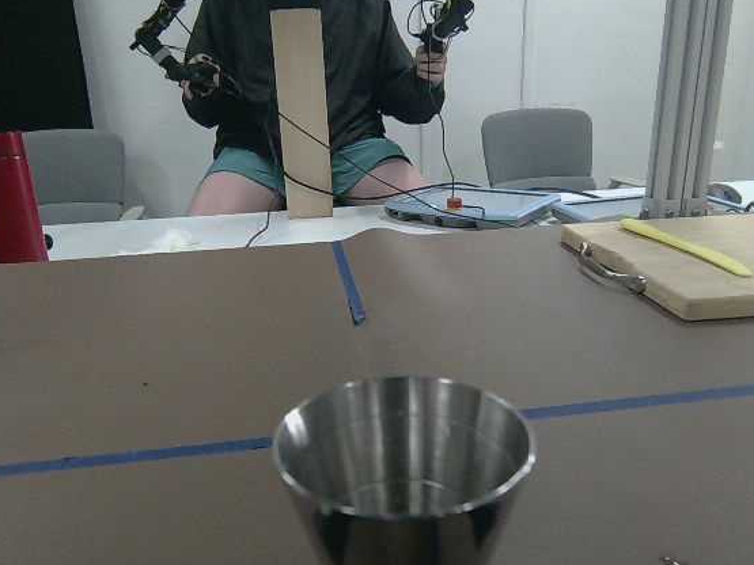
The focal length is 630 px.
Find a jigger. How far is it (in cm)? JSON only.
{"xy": [401, 469], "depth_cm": 13.9}
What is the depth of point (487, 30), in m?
2.505
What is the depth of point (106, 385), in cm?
40.2
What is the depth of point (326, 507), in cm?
10.1
